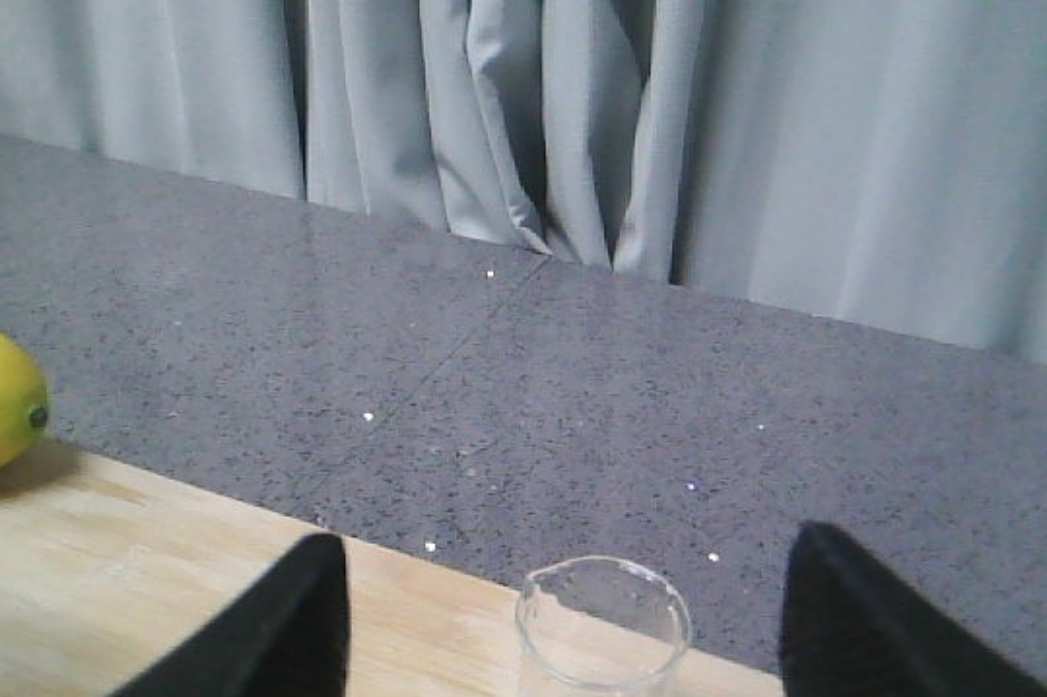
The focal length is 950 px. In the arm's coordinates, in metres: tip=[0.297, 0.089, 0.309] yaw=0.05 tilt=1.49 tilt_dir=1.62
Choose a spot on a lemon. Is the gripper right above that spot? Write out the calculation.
Lemon: at (0, 410)
Spot straight below the gripper: below the picture
Gap right in the picture ≈ -0.214 m
Gap up in the picture ≈ 0.225 m
Picture right, in the arm's axes = (cos(yaw), sin(yaw)) = (cos(0.05), sin(0.05)) = (0.999, 0.050)
Picture up, in the arm's axes = (-sin(yaw), cos(yaw)) = (-0.050, 0.999)
Move = gap right · picture right + gap up · picture up = -0.214 · (0.999, 0.050) + 0.225 · (-0.050, 0.999) = (-0.225, 0.214) m
Target = tip + move = (0.297, 0.089) + (-0.225, 0.214) = (0.072, 0.303) m
Length of the move = √((-0.225)² + 0.214²) = 0.311 m
Lined up (within 0.02 m)? 0.311 ≥ 0.02, so no
